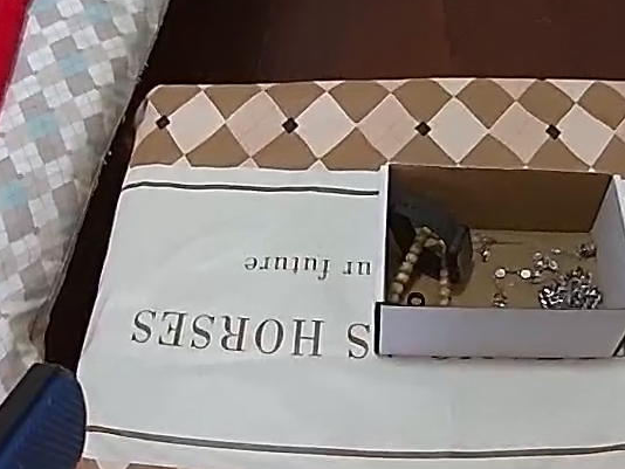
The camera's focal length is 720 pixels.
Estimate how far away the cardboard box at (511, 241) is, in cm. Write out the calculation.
Physical span ≈ 14.2 cm
Opposite edges: (507, 358), (514, 168)
Span in the image = √((514 - 507)² + (358 - 168)²) = 190 px
Distance = focal length · physical span / span in the image = 720 · 14.2 / 190 = 53.8 cm
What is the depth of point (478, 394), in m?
0.480
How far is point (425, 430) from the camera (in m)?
0.460
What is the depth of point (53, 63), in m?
0.688
